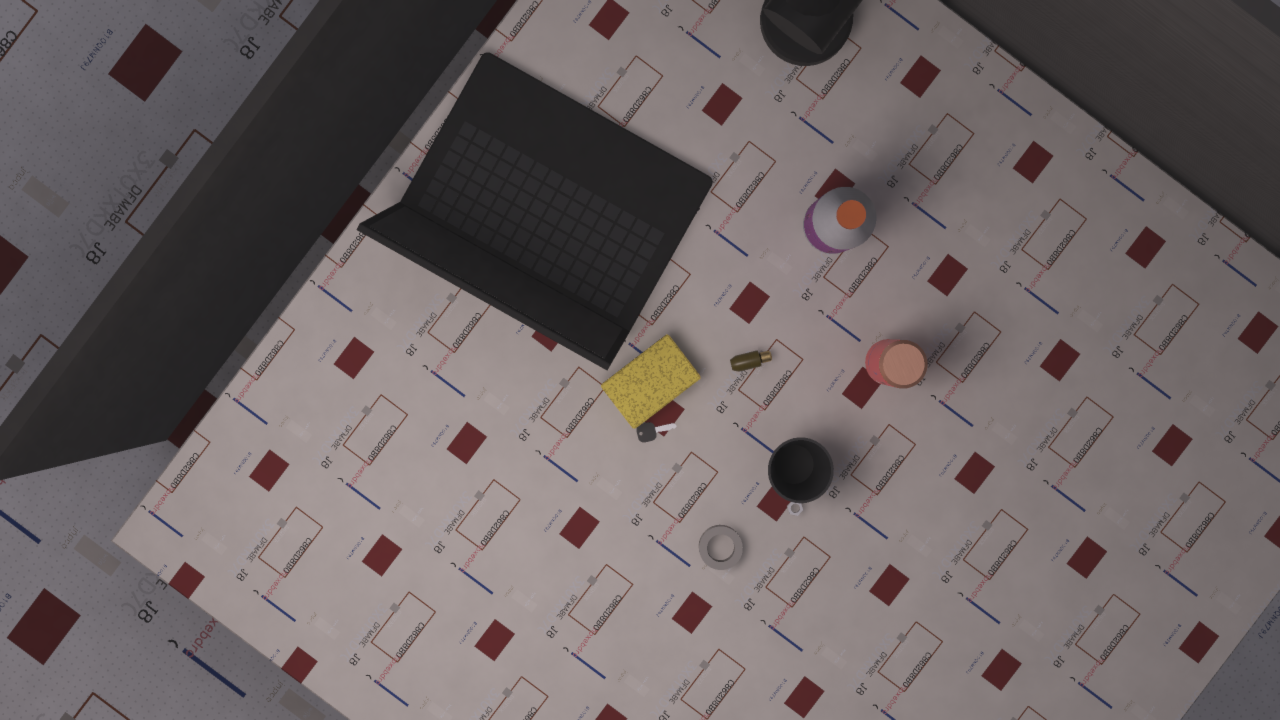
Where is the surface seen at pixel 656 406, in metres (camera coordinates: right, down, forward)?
(0.019, 0.053, 2.148)

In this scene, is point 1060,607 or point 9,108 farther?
point 9,108

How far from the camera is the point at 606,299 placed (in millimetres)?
2171

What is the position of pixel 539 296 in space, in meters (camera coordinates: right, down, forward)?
(-0.112, -0.071, 2.101)

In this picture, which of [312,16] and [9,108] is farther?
[9,108]

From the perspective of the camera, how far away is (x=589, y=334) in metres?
2.061

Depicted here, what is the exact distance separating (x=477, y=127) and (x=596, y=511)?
1.521 ft

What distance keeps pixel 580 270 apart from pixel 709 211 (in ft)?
0.539

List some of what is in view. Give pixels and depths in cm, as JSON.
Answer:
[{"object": "plug", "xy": [749, 360], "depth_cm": 216.6}]

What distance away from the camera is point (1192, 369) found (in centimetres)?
218.6

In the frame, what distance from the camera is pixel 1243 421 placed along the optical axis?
2.187m

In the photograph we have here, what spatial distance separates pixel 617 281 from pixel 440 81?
845 mm

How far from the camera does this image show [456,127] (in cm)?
216.9

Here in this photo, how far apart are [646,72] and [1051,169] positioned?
481 mm

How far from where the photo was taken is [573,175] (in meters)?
2.170

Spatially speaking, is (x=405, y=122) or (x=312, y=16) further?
(x=405, y=122)

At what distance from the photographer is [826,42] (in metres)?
2.020

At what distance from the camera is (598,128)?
2.169 metres
